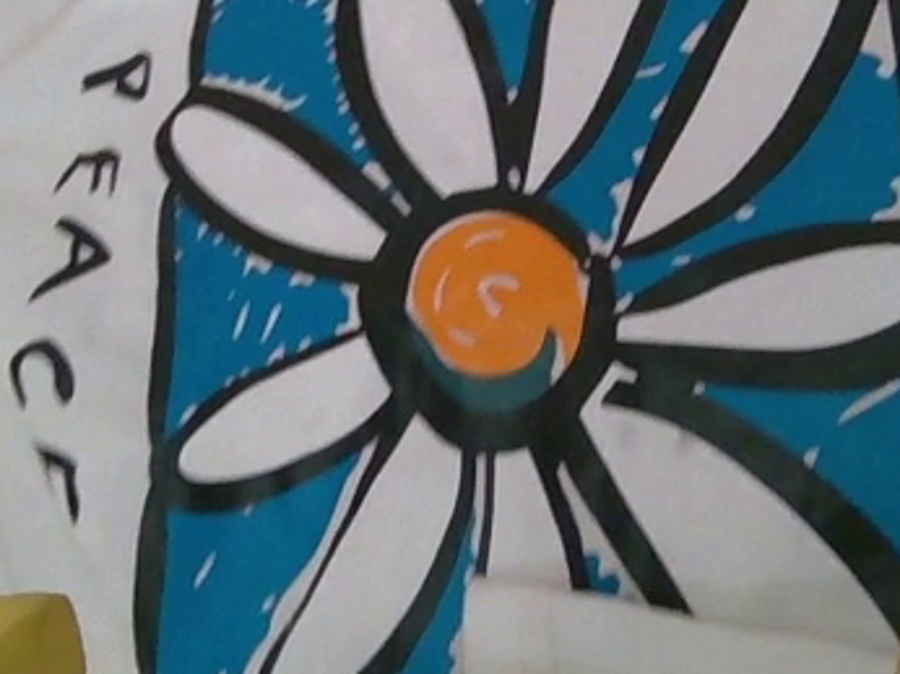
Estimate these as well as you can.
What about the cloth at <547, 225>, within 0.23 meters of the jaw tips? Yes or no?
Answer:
Yes.
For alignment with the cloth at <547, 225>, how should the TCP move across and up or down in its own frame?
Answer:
Right: 0.013 meters, down: 0.021 meters.
